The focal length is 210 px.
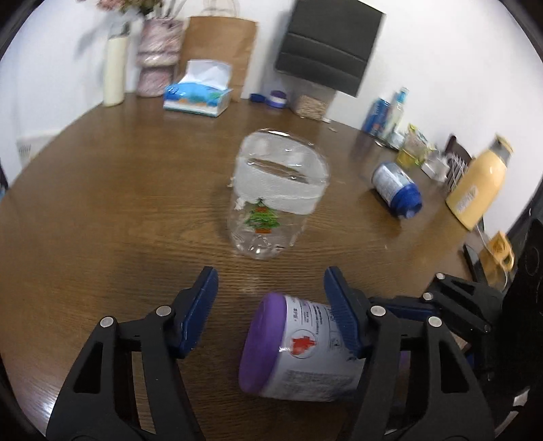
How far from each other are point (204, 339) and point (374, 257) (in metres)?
0.202

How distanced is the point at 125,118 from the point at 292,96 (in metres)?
0.510

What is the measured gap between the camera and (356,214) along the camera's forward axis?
280 mm

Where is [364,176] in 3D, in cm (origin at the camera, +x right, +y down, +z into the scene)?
(19.2, -8.1, 39.2)

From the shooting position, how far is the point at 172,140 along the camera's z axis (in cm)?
29.4

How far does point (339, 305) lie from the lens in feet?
0.289

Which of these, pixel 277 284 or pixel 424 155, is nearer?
pixel 277 284

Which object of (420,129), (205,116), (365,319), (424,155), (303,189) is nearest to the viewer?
(365,319)

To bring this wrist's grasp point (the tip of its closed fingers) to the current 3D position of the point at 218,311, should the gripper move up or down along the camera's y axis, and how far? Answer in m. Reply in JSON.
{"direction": "down", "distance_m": 0.036}

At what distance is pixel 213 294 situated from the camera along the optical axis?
0.105 m

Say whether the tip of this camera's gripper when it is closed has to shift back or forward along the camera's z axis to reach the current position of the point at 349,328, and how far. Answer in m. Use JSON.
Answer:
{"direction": "back", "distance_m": 0.058}

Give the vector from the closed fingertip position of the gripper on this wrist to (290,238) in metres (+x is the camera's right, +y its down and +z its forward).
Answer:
(0.016, -0.017, 0.034)

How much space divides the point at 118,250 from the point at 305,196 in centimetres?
16.0

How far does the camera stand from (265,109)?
0.553 meters

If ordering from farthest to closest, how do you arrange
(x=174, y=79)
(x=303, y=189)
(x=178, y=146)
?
1. (x=174, y=79)
2. (x=178, y=146)
3. (x=303, y=189)

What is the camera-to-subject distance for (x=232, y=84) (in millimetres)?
510

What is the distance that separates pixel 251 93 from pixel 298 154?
1.863ft

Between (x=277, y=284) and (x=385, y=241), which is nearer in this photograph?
(x=277, y=284)

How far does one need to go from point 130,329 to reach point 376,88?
0.911m

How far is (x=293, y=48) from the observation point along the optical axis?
422mm

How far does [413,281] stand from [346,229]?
0.385 ft

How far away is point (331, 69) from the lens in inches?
18.18

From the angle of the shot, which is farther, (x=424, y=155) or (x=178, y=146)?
(x=424, y=155)

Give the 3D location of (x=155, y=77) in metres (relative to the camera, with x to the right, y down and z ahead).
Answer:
(-0.316, -0.381, 0.417)

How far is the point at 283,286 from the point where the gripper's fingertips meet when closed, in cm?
4.8

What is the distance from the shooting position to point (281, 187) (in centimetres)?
12.3

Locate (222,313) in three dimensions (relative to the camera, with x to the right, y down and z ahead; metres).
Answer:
(-0.035, 0.071, 0.139)
